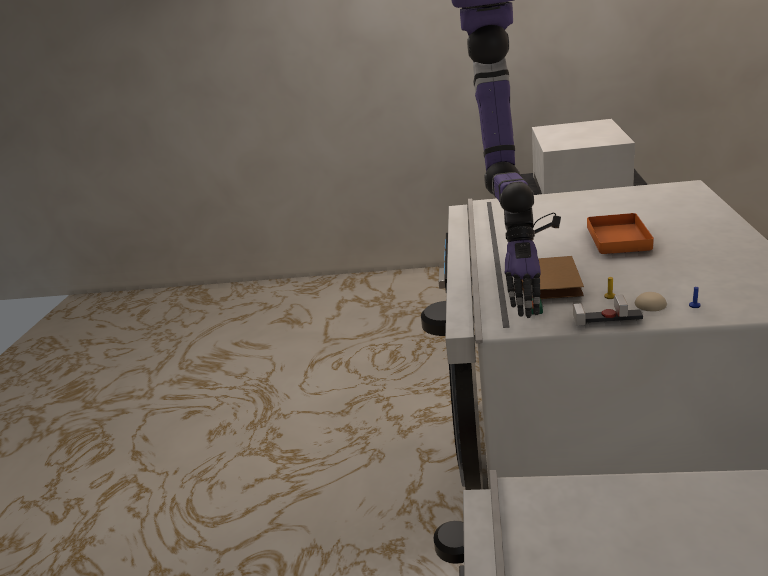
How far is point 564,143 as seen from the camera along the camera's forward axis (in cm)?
271.7

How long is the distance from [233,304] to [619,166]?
227.3 centimetres

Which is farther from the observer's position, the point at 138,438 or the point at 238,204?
the point at 238,204

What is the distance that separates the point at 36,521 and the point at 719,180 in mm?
3614

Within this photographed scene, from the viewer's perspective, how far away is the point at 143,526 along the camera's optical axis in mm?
2299

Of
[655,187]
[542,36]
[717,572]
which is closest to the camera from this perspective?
[717,572]

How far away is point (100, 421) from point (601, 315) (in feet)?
7.729

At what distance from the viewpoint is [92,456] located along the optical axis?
269.9 cm

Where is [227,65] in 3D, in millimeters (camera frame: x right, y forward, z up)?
(-847, 3516, 1205)

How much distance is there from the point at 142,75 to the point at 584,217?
105.62 inches

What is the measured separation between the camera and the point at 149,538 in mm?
2244

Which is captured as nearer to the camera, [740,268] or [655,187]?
[740,268]

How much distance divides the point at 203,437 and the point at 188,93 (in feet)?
6.402

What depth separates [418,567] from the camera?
199.1cm

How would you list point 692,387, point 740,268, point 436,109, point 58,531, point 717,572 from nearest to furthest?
1. point 717,572
2. point 692,387
3. point 740,268
4. point 58,531
5. point 436,109

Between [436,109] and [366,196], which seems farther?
[366,196]

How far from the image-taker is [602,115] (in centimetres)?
344.4

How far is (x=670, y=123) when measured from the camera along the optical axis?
135.00 inches

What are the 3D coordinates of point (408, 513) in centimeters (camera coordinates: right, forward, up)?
(8.3, 219.3, -76.1)

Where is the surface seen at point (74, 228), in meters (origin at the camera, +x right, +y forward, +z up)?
(-1.934, 4.058, 0.372)

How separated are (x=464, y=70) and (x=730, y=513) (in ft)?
9.269

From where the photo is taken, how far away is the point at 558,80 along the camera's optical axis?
11.111 feet

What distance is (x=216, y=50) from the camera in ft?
11.439
